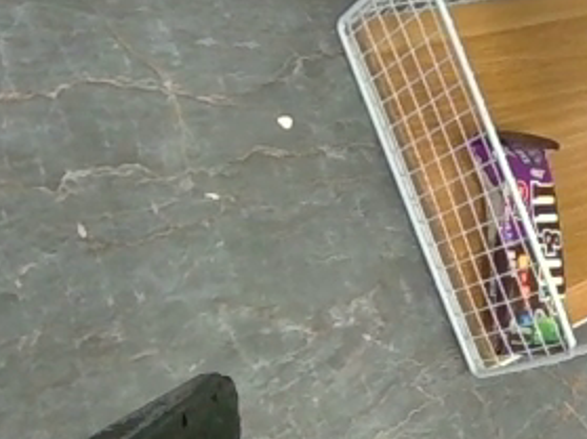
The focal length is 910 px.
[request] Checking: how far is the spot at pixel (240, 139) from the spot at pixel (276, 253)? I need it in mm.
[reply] 56 mm.
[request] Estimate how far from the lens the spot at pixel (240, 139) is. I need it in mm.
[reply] 448 mm.
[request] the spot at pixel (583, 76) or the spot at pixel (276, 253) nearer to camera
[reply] The spot at pixel (276, 253).
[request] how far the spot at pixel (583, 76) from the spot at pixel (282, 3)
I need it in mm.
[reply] 191 mm.
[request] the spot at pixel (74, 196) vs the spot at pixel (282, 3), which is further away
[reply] The spot at pixel (282, 3).
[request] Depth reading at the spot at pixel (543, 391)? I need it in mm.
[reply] 483 mm.
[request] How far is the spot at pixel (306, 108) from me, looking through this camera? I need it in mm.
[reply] 466 mm.
